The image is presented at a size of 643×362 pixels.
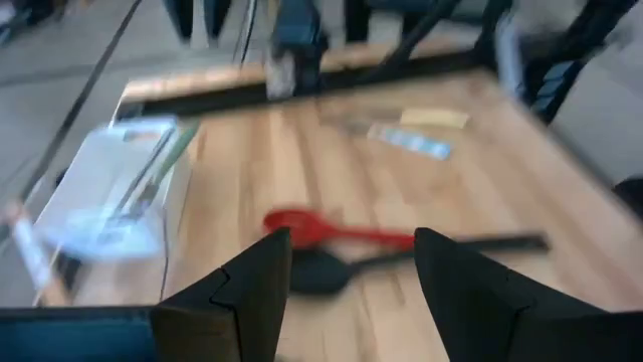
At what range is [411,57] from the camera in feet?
2.283

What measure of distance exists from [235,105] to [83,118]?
2117 mm

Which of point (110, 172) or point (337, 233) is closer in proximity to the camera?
point (337, 233)

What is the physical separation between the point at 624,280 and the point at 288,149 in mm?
474

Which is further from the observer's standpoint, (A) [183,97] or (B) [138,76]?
(B) [138,76]

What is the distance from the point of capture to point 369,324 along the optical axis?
1.163ft

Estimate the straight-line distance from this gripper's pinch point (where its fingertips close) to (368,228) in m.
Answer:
0.333

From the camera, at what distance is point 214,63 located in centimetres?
255.7

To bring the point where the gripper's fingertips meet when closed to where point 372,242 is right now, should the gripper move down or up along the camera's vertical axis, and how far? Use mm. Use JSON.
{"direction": "down", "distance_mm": 57}

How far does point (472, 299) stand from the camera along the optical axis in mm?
72

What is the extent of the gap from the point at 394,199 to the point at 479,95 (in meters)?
0.315

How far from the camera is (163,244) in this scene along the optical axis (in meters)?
0.430

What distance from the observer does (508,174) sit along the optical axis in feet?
1.586

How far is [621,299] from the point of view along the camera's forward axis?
0.353 meters

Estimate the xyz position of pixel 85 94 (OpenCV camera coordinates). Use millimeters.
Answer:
(-1741, -656, 2350)

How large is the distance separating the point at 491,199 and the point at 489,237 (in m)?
0.067

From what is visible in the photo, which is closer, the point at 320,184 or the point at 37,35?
the point at 320,184

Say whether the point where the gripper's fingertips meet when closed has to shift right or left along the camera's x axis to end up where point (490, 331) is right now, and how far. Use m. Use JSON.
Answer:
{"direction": "right", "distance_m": 0.024}

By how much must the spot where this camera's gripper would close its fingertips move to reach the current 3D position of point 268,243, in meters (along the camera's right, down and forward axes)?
(-0.026, -0.002, -0.019)

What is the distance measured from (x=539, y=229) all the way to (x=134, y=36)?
3514 mm

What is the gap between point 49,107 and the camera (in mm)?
2269

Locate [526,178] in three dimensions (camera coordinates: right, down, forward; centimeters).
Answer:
(29.8, -0.8, 47.5)

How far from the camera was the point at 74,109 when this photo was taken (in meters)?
2.230

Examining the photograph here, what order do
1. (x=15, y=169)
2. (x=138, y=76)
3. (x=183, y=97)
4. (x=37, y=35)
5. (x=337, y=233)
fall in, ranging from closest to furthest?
(x=337, y=233) < (x=183, y=97) < (x=15, y=169) < (x=138, y=76) < (x=37, y=35)

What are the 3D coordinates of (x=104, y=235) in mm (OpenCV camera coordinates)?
(-260, 61, 382)

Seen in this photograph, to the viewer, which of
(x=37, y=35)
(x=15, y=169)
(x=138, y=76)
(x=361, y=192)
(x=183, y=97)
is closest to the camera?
(x=361, y=192)

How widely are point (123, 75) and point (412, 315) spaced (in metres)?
2.884
